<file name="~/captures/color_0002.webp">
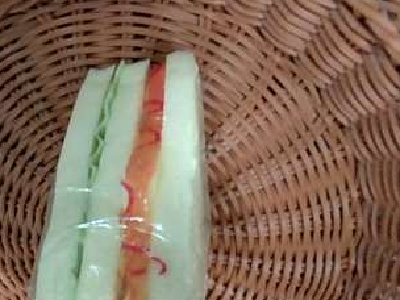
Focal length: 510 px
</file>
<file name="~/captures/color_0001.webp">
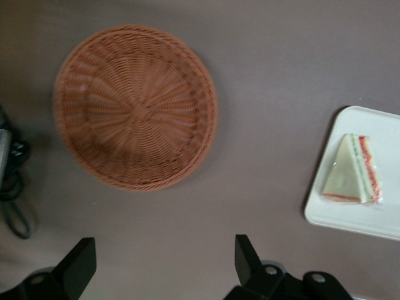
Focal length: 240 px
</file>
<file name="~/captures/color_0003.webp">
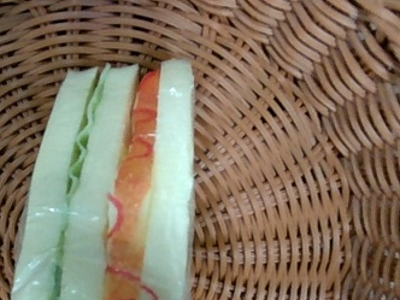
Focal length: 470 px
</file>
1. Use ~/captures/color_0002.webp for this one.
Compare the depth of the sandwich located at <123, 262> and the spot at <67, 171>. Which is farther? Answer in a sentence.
Of the sandwich located at <123, 262> and the spot at <67, 171>, the one with the larger depth is the spot at <67, 171>.
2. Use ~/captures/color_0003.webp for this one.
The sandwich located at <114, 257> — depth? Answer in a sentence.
Along the camera's viewing axis, the sandwich located at <114, 257> is 0.128 m out.
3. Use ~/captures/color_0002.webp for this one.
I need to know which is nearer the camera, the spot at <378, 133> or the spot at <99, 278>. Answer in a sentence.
Depth-wise, of the spot at <378, 133> and the spot at <99, 278>, the nearer is the spot at <99, 278>.
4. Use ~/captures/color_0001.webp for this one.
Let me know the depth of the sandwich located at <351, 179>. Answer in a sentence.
Along the camera's viewing axis, the sandwich located at <351, 179> is 0.481 m out.
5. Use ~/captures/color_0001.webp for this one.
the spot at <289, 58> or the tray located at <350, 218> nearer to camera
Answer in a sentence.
Of the two, the spot at <289, 58> and the tray located at <350, 218>, the one nearest the camera is the spot at <289, 58>.
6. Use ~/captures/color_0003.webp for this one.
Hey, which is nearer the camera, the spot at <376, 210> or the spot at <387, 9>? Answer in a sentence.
When the spot at <376, 210> and the spot at <387, 9> are compared by distance to the camera, the closer is the spot at <387, 9>.
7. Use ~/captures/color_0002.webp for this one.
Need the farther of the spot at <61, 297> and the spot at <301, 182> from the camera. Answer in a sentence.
For the spot at <61, 297> versus the spot at <301, 182>, the deeper object is the spot at <301, 182>.
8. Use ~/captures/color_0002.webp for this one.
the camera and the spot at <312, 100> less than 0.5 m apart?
yes
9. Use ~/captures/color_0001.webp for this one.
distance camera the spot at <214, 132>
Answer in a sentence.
The spot at <214, 132> sits 0.443 m from the camera.
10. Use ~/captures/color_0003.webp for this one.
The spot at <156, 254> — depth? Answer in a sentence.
The camera is separated from the spot at <156, 254> by 0.131 m.
